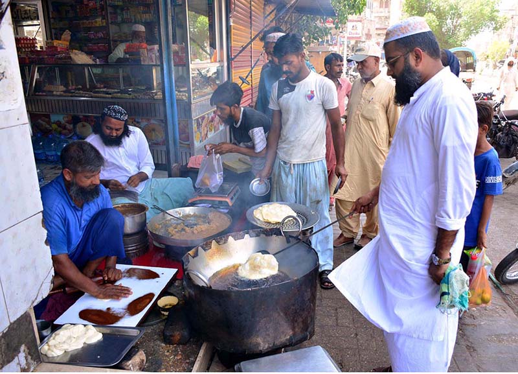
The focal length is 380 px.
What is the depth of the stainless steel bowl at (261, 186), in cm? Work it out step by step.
Opposite edges: (249, 187), (270, 187)
True span: about 24.2 cm
Apparent span = 270 - 249 = 21 px
Depth = focal length * true span / apparent span = 380 * 24.2 / 21 = 437.9 cm
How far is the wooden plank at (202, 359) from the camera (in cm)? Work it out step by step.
Opposite edges: (207, 342), (195, 372)
True span: about 21.3 cm
Apparent span = sqrt((207 - 195)^2 + (372 - 342)^2) = 32 px
Depth = focal length * true span / apparent span = 380 * 21.3 / 32 = 252.9 cm
